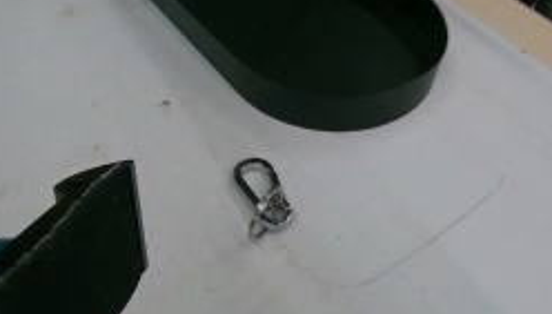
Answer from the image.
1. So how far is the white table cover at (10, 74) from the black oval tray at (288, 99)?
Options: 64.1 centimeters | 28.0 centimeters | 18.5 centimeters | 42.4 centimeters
18.5 centimeters
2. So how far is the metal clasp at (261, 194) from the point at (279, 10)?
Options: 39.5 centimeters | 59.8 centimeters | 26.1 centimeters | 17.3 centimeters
17.3 centimeters
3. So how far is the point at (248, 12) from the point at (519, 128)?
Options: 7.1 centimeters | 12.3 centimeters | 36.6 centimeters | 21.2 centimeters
21.2 centimeters
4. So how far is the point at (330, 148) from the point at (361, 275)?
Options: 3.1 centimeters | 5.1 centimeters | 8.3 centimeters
8.3 centimeters
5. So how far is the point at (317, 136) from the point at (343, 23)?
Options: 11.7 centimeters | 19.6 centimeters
11.7 centimeters
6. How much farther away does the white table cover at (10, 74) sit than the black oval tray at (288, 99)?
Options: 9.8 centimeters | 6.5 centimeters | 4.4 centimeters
4.4 centimeters
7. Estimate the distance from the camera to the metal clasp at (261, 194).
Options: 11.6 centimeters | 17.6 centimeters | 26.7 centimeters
26.7 centimeters
